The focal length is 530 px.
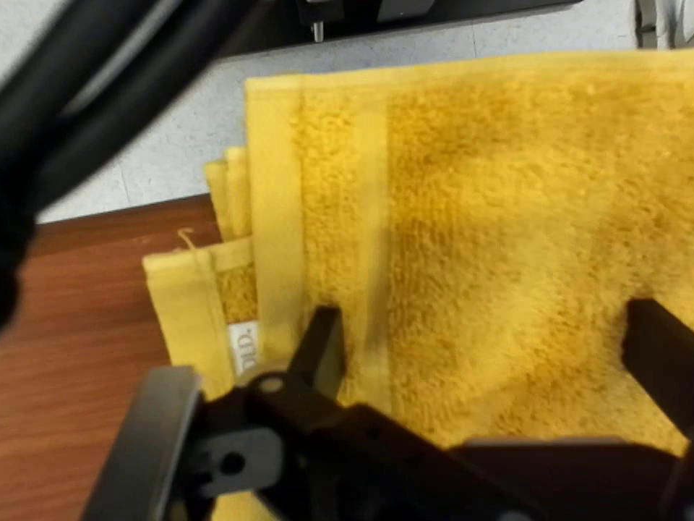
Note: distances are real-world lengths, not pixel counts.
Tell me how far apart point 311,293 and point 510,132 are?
68 millimetres

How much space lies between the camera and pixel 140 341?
0.162m

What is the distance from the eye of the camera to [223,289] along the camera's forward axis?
14.8cm

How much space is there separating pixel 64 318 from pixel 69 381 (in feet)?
0.063

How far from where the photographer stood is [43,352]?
0.525 ft

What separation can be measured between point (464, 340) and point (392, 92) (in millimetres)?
69

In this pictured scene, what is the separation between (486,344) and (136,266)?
10.2 cm

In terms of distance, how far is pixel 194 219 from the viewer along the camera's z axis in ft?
0.520

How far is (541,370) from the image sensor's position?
14.7 cm

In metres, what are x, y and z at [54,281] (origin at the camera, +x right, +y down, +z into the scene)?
(-0.081, 0.006, 0.156)

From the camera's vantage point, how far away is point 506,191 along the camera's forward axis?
137 millimetres

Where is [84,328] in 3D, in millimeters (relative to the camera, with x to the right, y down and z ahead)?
(-74, 19, 159)

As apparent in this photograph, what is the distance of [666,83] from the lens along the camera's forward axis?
132 mm

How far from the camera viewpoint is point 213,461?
3.93 inches

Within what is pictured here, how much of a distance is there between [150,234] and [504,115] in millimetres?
103

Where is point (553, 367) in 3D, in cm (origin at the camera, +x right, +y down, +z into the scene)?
(5.9, 3.0, 14.7)

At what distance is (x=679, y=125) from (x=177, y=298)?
14.1cm

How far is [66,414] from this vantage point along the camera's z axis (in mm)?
163
